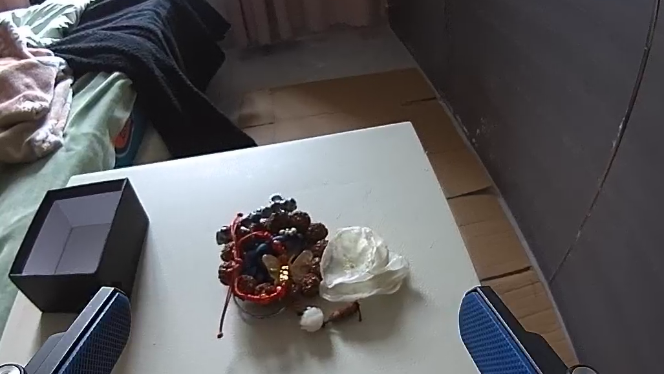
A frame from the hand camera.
[INFO] can see the white fabric flower: YES.
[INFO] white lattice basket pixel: Not found.
